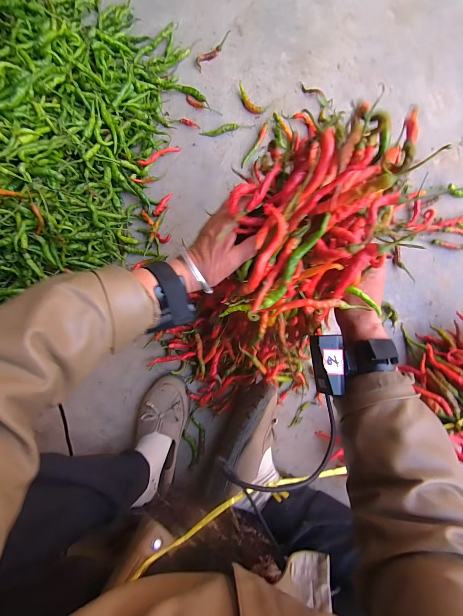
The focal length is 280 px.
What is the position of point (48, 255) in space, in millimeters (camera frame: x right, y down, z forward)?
(-340, -97, 513)

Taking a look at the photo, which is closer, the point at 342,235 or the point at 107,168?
the point at 342,235

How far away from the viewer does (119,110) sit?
57.0cm

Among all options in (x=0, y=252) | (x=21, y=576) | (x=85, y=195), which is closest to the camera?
(x=21, y=576)

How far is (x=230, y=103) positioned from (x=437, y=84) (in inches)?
17.52

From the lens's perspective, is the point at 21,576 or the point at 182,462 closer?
the point at 21,576

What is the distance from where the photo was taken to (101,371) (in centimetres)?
53.1

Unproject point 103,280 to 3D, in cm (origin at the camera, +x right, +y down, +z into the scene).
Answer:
(-11.5, -2.4, 24.7)

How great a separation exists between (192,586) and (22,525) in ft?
0.604

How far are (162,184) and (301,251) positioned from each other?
43.8 centimetres

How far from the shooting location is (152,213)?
0.576 metres

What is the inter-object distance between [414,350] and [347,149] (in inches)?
16.67

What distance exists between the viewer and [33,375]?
7.48 inches

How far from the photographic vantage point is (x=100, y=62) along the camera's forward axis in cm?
54.9

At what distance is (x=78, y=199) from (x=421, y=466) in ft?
2.150

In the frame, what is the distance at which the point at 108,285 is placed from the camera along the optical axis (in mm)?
247

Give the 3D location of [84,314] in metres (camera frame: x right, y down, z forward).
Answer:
(-0.121, 0.005, 0.227)

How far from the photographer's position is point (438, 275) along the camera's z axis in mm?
545

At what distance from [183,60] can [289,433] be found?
81.9cm

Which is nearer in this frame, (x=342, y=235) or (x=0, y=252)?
(x=342, y=235)

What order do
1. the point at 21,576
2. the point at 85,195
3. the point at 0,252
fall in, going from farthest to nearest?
the point at 85,195
the point at 0,252
the point at 21,576

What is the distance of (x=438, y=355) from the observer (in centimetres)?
48.4

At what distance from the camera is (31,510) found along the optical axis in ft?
0.889
